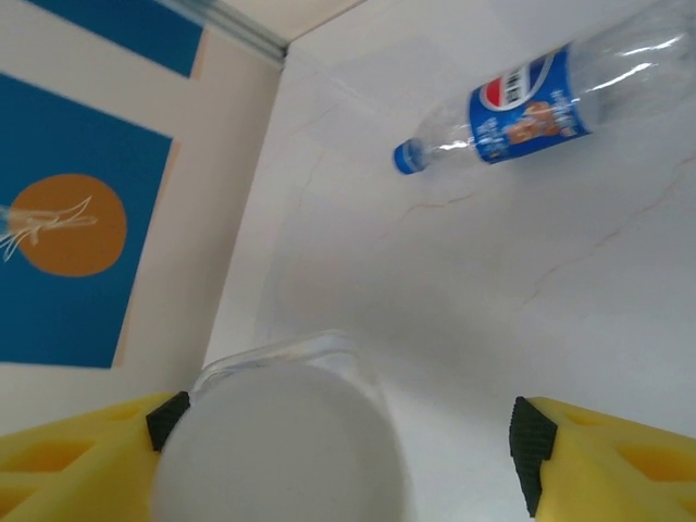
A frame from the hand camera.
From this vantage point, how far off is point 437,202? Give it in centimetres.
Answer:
Approx. 40.4 cm
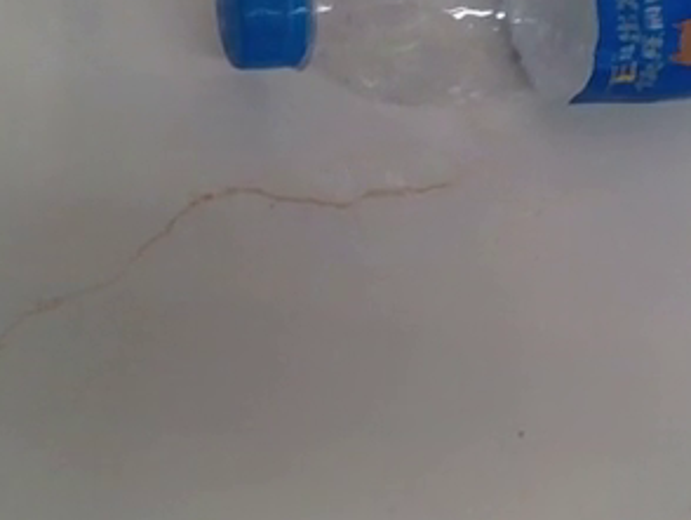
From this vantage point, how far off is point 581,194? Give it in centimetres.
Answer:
Approx. 27.5 cm
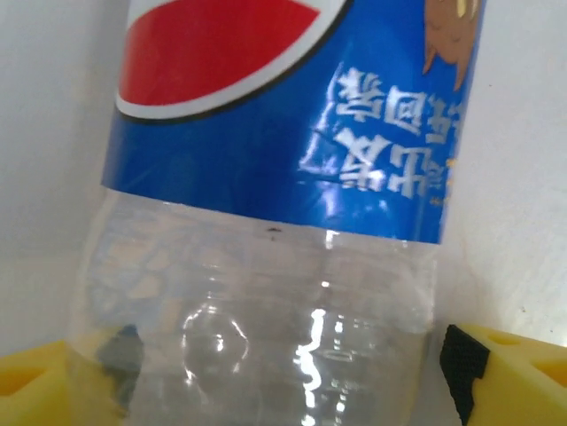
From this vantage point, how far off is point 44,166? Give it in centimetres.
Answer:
Approx. 10.9 cm
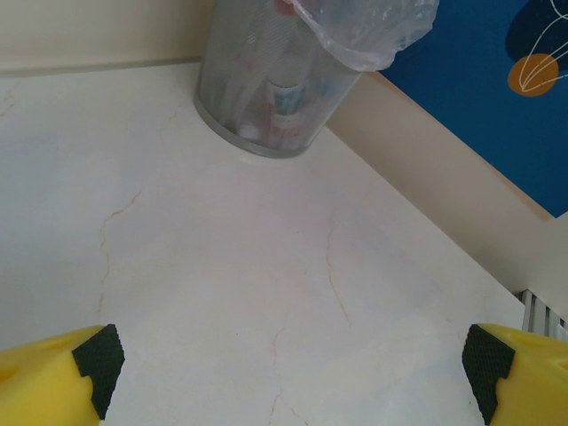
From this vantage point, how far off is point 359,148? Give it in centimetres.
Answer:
Approx. 71.5 cm
